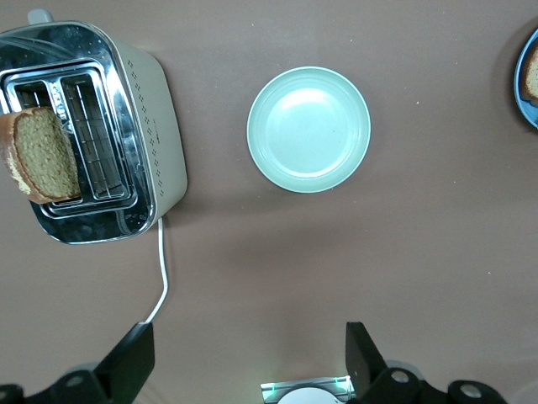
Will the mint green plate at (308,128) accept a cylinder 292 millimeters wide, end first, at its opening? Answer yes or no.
No
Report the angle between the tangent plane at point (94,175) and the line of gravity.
39 degrees
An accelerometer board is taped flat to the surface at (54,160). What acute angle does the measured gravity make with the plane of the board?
13 degrees
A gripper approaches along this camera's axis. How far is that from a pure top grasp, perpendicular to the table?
14 degrees
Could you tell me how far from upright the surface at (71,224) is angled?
85 degrees
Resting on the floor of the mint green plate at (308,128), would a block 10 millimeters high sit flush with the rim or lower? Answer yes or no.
Yes
